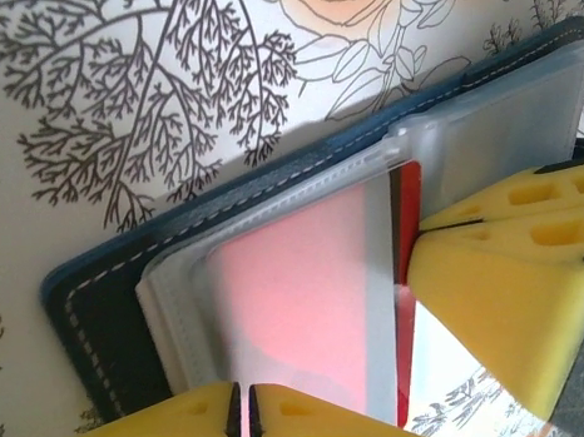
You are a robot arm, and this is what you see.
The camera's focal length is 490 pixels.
Q1. Compute the distance from the fingertips to the red card seen at 301,288.
A1. That's about 2.6cm.

Q2. Compute the distance from the fingertips to the open card holder seen at 82,313.
A2. It's 3.7cm.

